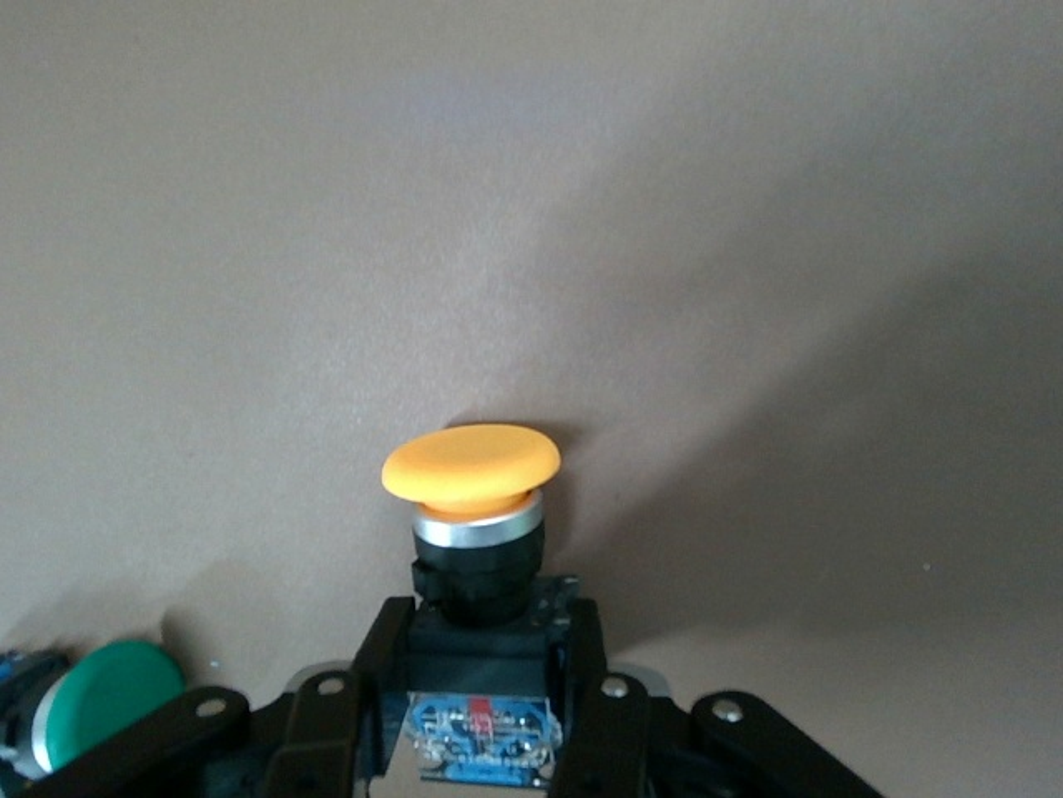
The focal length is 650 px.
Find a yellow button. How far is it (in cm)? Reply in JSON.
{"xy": [477, 469], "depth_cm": 13.3}
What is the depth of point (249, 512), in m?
0.178
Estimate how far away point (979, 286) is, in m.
0.136
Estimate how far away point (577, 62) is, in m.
0.142
